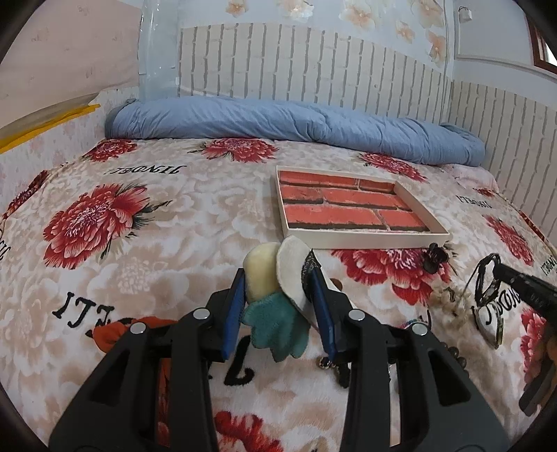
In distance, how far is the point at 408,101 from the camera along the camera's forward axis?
1.08 m

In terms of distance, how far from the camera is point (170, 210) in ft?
1.15

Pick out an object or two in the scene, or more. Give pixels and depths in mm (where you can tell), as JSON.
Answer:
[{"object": "shallow tray", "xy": [366, 240], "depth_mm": 307}, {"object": "orange scrunchie", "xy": [122, 330]}, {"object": "rolled blue duvet", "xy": [295, 121], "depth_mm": 784}, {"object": "plush hair clip", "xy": [282, 280], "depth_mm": 106}]

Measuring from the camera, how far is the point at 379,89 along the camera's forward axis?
1.05 meters

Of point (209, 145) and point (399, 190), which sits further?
point (209, 145)

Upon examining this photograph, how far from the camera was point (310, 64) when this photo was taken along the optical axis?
3.208 ft

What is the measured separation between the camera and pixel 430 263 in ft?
0.96

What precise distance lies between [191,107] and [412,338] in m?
0.96

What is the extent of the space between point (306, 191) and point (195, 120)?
58.5 cm

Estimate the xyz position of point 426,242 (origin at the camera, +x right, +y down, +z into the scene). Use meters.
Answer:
(0.274, 0.039, 0.329)

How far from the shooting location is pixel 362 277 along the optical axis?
27.5 cm

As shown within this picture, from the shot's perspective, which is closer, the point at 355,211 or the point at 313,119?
the point at 355,211

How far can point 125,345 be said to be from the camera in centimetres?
5.0

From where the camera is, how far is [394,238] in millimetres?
311

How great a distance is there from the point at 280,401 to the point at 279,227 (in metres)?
0.25

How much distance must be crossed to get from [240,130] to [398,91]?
1.08 meters

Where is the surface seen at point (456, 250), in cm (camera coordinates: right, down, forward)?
(38.3, 6.3, 34.0)

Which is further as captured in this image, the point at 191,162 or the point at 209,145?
the point at 209,145
